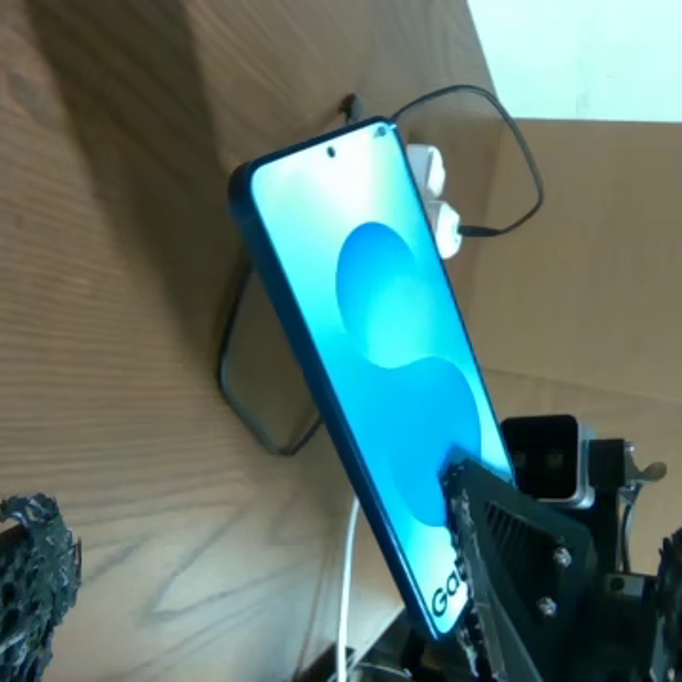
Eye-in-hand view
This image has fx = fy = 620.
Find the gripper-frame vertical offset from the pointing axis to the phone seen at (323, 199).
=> 3.1 centimeters up
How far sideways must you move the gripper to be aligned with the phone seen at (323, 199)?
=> 1.2 centimeters left
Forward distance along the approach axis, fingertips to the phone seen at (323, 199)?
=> 10.8 centimeters
